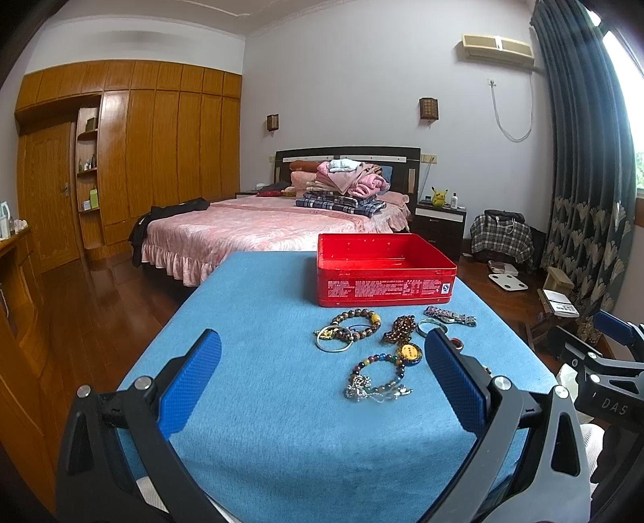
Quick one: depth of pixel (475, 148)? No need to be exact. The range from the camera to pixel (475, 148) is 6 ft.
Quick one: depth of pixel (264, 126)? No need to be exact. The range from the camera to pixel (264, 126) is 10 ft.
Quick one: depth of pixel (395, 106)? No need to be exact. The range from the camera to pixel (395, 106) is 7 ft.
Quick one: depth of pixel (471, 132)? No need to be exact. The range from the camera to pixel (471, 132) is 6 ft.
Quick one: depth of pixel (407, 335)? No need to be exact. The range from the camera to pixel (407, 335) is 1 ft.
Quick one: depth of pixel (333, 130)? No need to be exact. The range from the camera to pixel (333, 130) is 9 ft.
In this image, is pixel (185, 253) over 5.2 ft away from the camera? no
